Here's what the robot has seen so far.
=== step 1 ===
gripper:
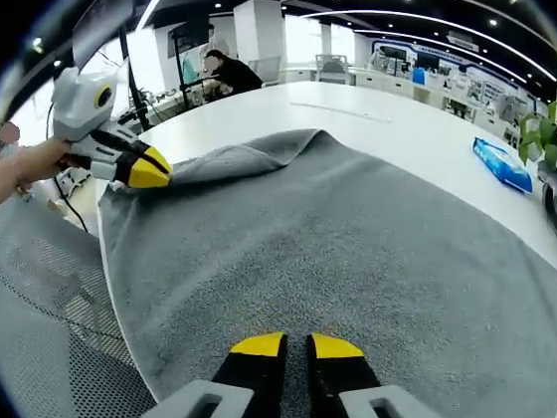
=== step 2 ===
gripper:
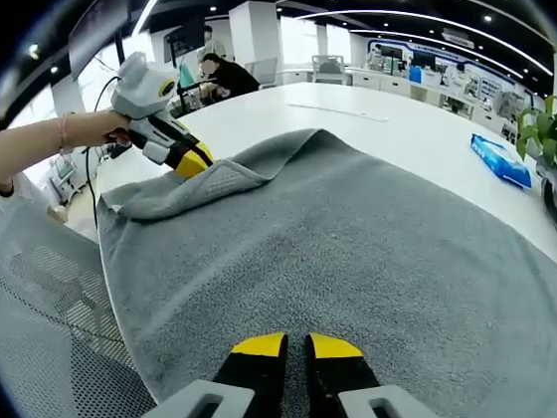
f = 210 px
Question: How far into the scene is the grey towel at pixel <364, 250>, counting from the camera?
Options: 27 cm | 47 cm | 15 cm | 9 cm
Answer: 15 cm

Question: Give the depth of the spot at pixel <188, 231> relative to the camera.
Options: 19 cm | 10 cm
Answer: 19 cm

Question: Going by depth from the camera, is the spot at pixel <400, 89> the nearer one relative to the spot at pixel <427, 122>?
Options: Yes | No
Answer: No

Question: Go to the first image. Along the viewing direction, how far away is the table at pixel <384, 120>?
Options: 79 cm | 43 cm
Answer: 43 cm

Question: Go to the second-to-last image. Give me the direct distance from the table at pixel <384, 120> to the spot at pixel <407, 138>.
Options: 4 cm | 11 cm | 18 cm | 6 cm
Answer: 11 cm

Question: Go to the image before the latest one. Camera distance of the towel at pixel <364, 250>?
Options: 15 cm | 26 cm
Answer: 15 cm

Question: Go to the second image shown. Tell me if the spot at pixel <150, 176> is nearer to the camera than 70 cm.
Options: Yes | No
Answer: Yes

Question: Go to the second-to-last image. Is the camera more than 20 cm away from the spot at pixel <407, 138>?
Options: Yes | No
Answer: Yes

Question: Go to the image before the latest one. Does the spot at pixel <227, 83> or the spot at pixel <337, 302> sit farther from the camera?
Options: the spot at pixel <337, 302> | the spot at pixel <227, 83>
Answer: the spot at pixel <227, 83>

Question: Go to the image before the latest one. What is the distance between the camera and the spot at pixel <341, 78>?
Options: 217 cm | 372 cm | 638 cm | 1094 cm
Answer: 217 cm

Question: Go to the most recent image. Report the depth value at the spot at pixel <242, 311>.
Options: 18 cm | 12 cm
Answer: 12 cm

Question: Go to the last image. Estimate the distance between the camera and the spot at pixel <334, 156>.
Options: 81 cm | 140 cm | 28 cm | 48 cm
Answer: 28 cm

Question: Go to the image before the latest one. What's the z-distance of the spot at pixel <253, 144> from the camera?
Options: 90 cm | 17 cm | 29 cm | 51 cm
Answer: 29 cm

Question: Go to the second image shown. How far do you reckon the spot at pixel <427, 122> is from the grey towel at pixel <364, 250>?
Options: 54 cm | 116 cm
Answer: 54 cm

